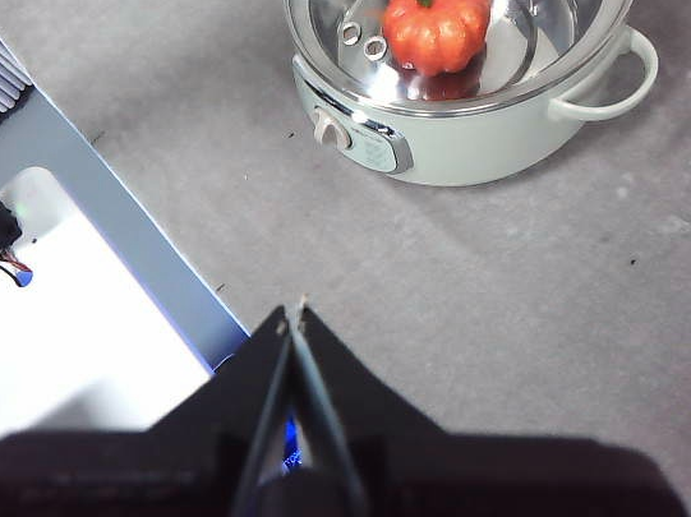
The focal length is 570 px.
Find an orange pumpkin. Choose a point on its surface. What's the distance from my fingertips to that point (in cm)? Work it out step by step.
Where the fingertips would meet: at (291, 319), depth ≈ 13.4 cm
Orange pumpkin: at (437, 15), depth ≈ 42.6 cm
Ahead = object depth − fingertip depth = 42.6 − 13.4 = 29.2 cm
Right of the fingertips ≈ 10.7 cm
Down from the fingertips ≈ -16.8 cm
Straight-line distance = √(ahead² + right² + down²) = √(29.2² + 10.7² + (-16.8)²) = 35.3 cm
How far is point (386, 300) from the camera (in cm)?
46.9
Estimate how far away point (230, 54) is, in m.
0.599
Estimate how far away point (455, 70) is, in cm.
45.2
